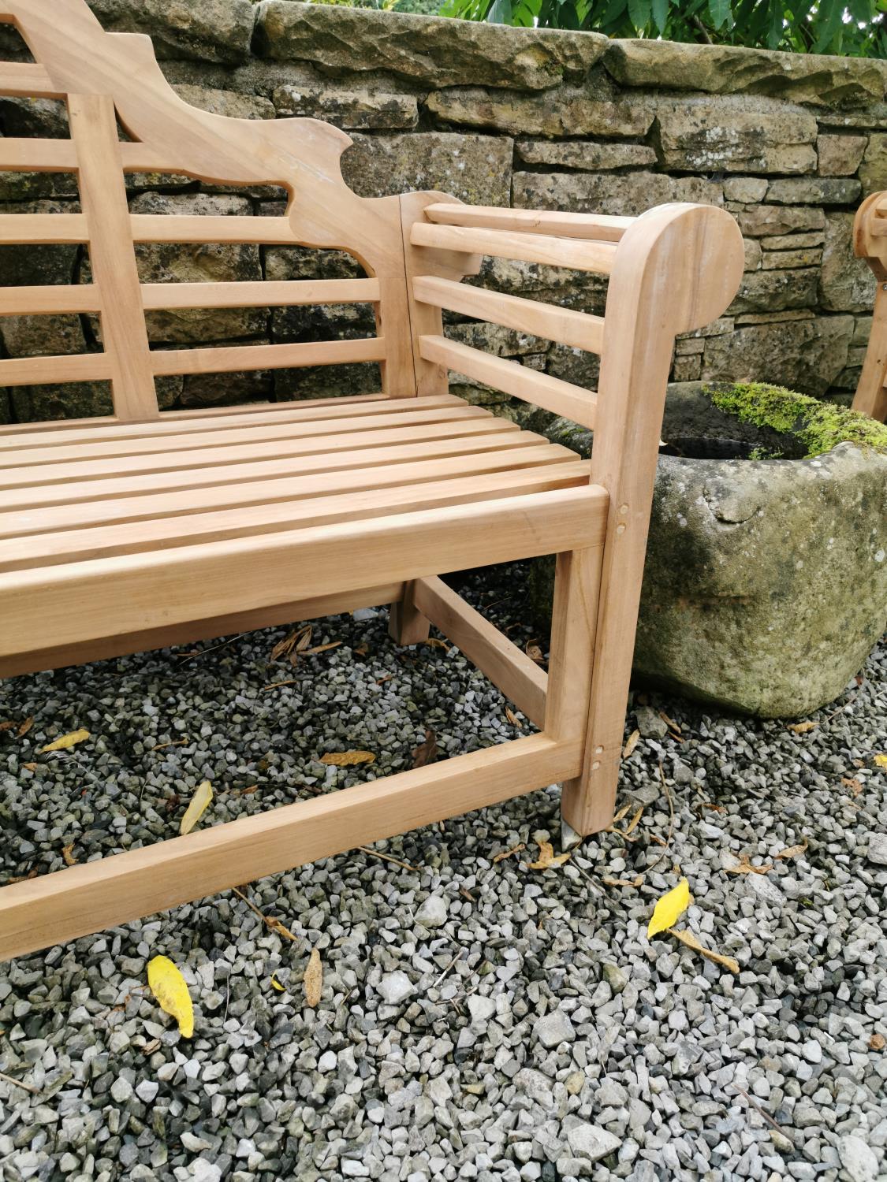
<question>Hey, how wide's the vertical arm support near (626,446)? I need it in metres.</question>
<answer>0.056 metres</answer>
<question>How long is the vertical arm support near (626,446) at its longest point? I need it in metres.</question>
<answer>0.620 metres</answer>
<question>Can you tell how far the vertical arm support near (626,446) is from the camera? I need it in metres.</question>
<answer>1.065 metres</answer>
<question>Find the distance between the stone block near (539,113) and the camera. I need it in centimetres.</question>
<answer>163.8 centimetres</answer>
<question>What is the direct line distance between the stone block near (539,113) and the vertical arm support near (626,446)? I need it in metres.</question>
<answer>0.821 metres</answer>
